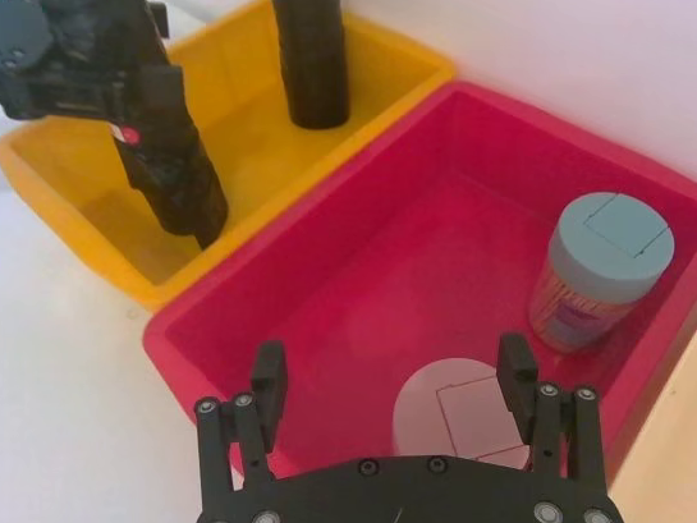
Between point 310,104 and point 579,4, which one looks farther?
point 310,104

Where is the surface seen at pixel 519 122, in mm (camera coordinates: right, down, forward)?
(100, -82, 289)

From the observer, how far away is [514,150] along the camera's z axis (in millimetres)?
303

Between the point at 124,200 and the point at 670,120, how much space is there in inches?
13.52

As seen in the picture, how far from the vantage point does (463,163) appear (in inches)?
13.29

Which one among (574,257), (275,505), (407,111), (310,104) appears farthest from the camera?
(310,104)

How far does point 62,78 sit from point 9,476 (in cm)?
20.4

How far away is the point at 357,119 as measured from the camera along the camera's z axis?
38.9 centimetres

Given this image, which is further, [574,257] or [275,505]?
[574,257]

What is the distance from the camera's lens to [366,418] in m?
0.26

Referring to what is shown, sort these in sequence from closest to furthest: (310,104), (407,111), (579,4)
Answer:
(579,4) < (407,111) < (310,104)

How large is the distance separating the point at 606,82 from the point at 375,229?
15.6cm

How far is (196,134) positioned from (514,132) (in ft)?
0.61

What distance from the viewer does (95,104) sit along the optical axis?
227mm

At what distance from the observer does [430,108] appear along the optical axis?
0.30m

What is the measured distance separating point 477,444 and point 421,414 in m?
0.02

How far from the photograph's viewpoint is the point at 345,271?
311 mm

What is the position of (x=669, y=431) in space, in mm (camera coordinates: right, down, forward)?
(161, 86, 244)

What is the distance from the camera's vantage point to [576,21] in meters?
0.26

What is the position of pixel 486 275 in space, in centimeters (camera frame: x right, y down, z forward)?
(8.4, 0.9, 30.3)

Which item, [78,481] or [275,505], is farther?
[78,481]

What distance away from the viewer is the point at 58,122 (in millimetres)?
317

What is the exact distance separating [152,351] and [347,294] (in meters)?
0.12
